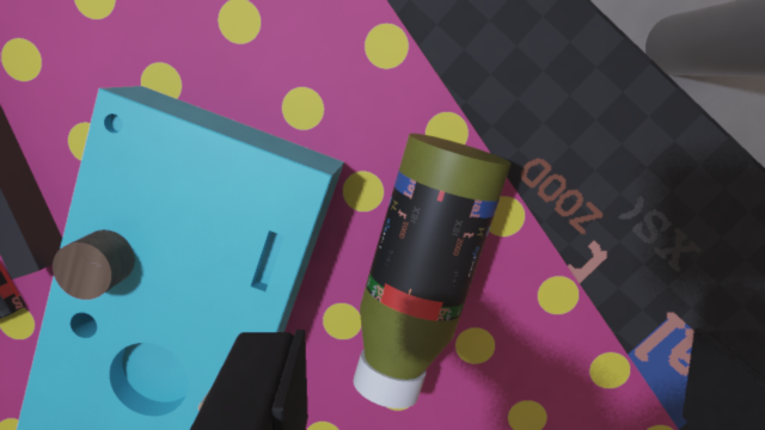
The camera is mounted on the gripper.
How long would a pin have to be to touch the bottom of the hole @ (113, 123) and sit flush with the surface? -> 0.2 inches
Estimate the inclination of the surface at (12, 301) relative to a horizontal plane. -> 89°
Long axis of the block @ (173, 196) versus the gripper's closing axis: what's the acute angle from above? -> 70°
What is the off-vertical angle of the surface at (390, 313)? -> 65°
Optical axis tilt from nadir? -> 14°
